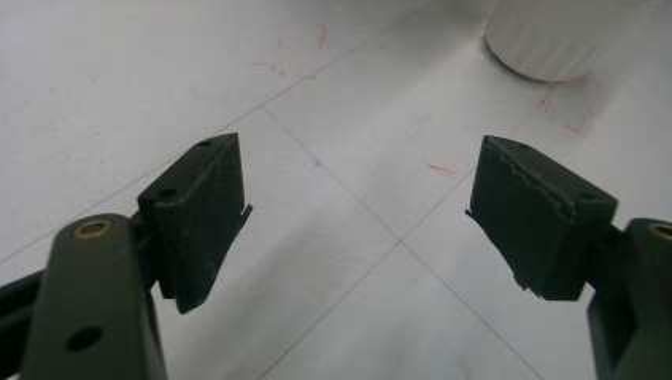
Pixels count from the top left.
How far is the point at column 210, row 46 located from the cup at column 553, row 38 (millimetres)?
Approximately 176 mm.
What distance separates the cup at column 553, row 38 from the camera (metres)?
The camera is 0.168 m from the cup at column 553, row 38.
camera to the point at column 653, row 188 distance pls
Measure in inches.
Around 6.5 in.
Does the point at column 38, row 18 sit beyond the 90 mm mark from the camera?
yes
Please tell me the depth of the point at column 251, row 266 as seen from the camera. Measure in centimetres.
That's 13.3 cm.
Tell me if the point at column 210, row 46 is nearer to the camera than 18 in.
yes
